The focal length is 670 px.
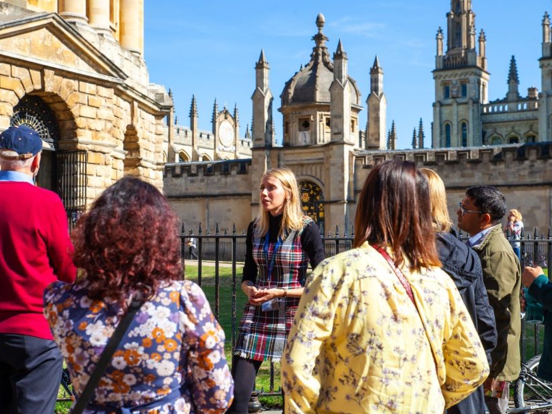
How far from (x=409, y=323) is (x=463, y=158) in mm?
26103

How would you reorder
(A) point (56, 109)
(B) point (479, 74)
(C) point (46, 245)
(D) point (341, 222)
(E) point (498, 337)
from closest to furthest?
(C) point (46, 245)
(E) point (498, 337)
(A) point (56, 109)
(D) point (341, 222)
(B) point (479, 74)

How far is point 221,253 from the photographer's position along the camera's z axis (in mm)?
28996

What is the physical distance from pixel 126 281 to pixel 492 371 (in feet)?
8.37

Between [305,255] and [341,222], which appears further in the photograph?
[341,222]

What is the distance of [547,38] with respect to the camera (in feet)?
235

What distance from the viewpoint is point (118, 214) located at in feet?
6.67

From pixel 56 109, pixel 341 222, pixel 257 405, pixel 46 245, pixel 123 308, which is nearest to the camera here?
pixel 123 308

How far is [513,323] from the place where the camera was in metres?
3.84

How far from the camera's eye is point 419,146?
77.5m

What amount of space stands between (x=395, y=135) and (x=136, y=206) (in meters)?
54.4

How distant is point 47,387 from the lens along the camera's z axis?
10.1 feet

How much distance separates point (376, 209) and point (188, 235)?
361cm

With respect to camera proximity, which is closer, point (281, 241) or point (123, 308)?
point (123, 308)

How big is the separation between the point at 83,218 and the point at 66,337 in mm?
368

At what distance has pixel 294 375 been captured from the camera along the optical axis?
6.93 ft

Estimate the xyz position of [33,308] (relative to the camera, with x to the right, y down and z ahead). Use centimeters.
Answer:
(-110, 46, 305)

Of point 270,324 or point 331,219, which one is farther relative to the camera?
point 331,219

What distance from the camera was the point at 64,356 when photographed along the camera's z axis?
2.09 meters

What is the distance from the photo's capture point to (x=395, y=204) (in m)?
2.29

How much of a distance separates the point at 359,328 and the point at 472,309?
4.04 feet

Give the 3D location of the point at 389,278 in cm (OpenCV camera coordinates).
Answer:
(38, 24, 221)

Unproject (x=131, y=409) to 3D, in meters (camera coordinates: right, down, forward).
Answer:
(-0.44, 0.62, 2.04)
